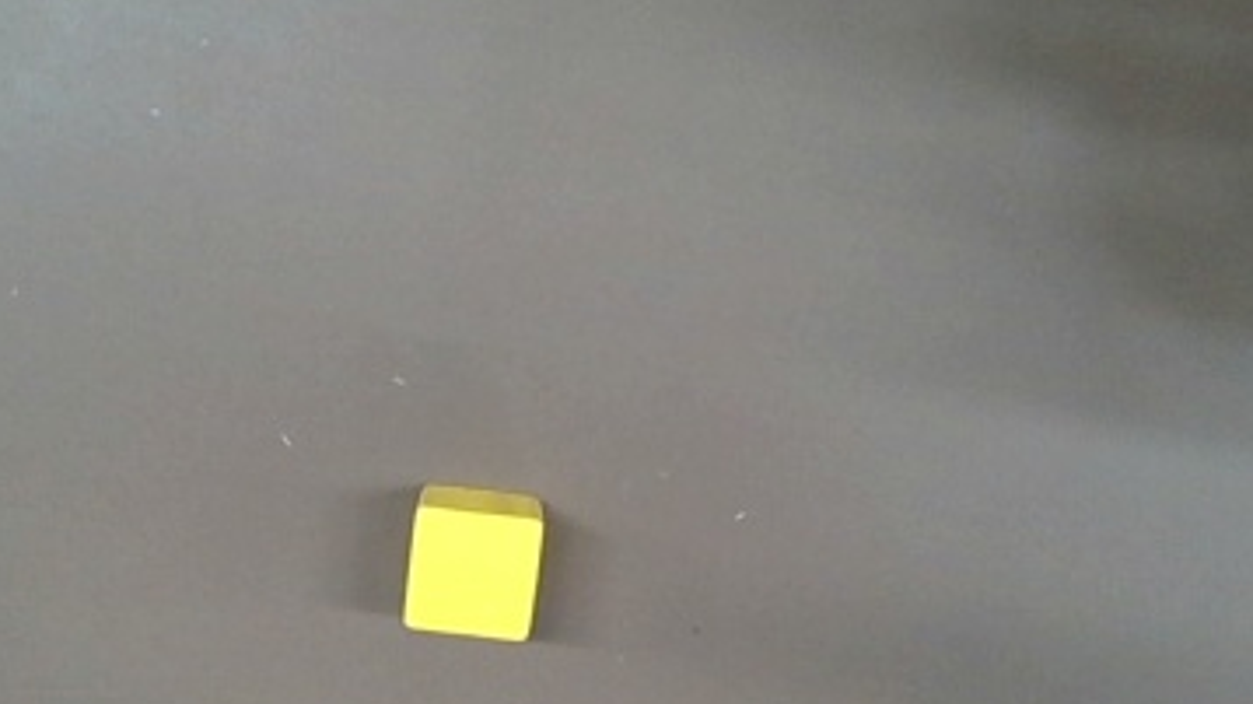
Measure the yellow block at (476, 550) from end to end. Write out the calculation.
Actual size ≈ 5.9 cm
Endpoints: (465, 636), (484, 490)
Size in the image = sqrt((484 - 465)^2 + (636 - 490)^2) = 147 px
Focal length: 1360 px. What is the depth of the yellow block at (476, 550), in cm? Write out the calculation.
Depth = focal length * actual size / size in the image = 1360 * 5.9 / 147 = 54.6 cm
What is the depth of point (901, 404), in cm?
55.3
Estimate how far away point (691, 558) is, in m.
0.570
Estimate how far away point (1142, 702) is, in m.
0.570
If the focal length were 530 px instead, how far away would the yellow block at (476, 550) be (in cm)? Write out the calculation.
Depth = focal length * actual size / size in the image = 530 * 5.9 / 147 = 21.3 cm
